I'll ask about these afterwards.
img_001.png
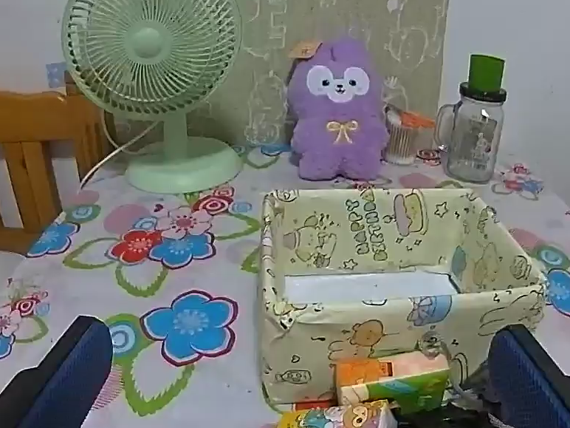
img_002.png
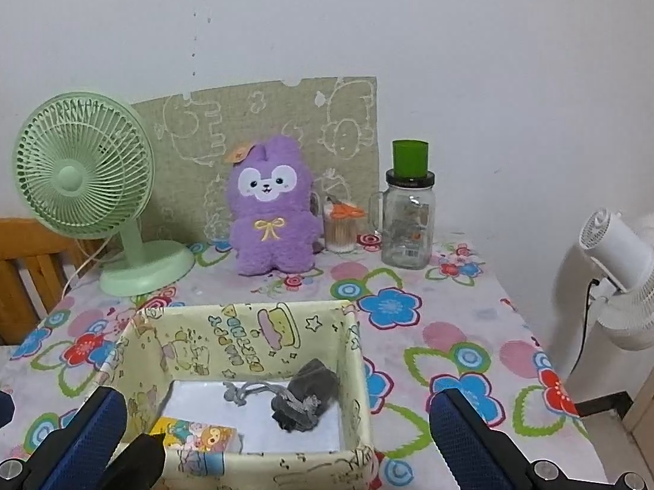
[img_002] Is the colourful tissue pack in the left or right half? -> left
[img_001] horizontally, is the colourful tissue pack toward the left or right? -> right
